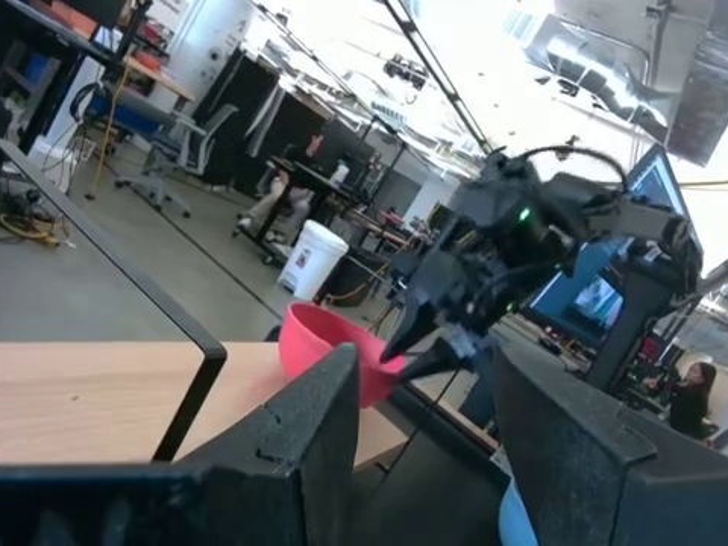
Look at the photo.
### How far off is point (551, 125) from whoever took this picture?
around 166.6 inches

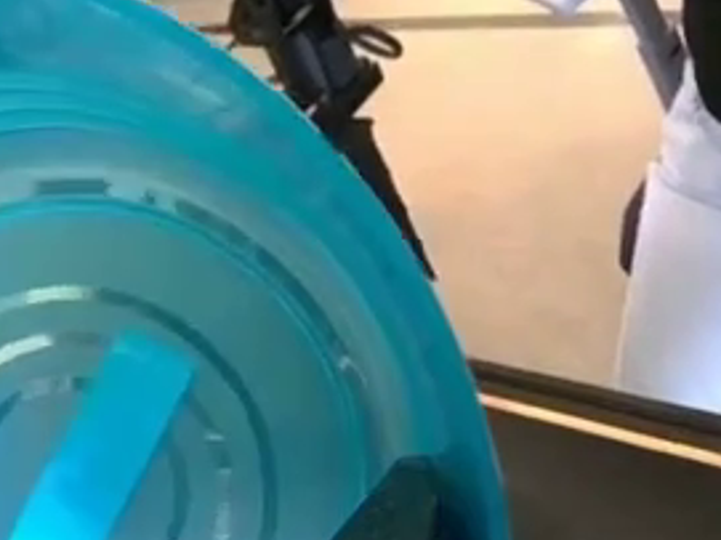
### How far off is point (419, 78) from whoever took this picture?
around 102.7 inches

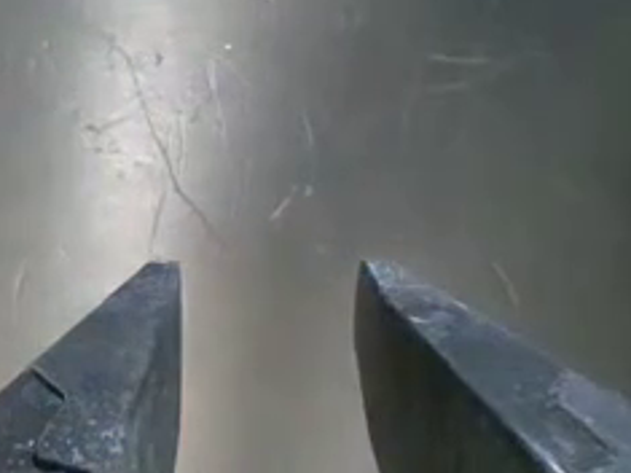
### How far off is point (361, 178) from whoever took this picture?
around 13.2 inches

